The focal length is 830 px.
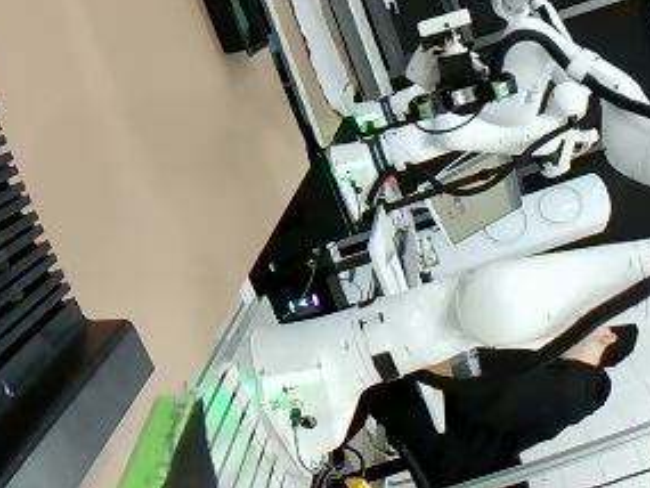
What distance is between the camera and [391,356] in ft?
3.543

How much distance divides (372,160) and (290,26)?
1.411 feet

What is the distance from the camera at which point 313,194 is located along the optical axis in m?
2.185

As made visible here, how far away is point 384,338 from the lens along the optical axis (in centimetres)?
107.6

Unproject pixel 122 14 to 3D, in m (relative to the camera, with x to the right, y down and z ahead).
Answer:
(-0.172, -0.185, 0.655)

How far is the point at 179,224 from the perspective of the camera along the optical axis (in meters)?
0.645

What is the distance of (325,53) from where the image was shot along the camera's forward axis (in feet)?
8.478

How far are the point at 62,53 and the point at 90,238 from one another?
5.18 inches

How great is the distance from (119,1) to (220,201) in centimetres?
20.3

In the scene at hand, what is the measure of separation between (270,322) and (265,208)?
1.005 feet

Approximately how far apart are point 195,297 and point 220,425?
1.174 feet

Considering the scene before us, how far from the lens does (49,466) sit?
0.290 metres

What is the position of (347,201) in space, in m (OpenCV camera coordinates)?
(0.060, -0.112, 2.215)

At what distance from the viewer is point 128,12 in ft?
2.194

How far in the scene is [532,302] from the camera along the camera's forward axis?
40.06 inches

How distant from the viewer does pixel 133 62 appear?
64.8 centimetres

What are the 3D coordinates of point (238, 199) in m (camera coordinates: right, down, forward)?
(-0.086, -0.043, 0.816)
